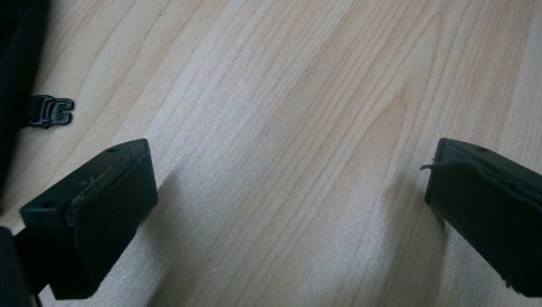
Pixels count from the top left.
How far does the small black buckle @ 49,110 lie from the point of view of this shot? 10.6 centimeters.
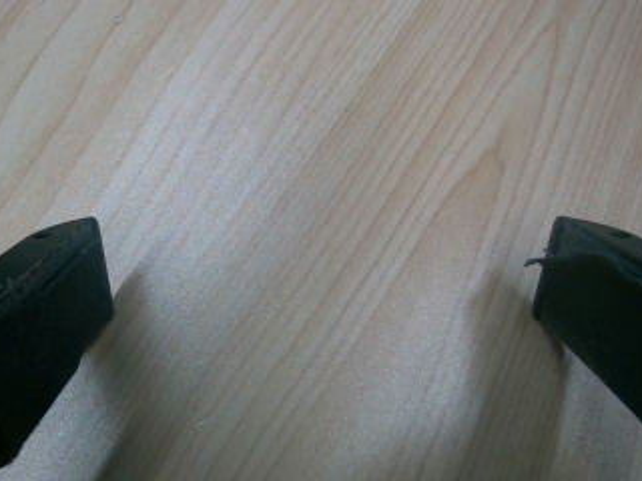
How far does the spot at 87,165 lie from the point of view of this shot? 10.6 centimeters.
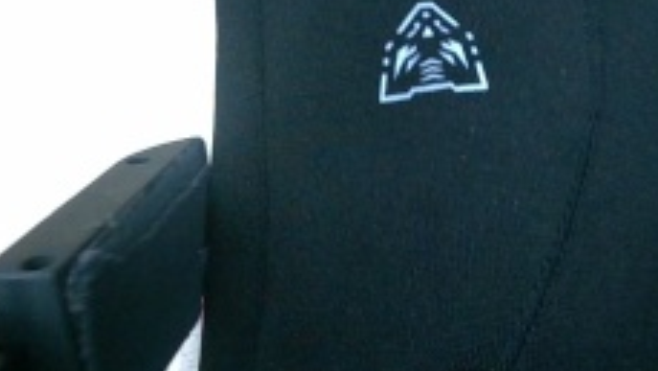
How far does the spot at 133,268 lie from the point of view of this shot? 7.7 centimeters.
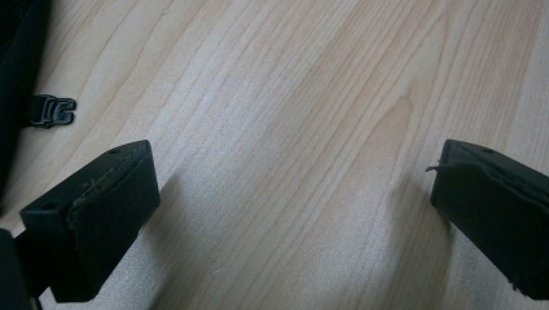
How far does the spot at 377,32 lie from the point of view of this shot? 12.5 centimeters.
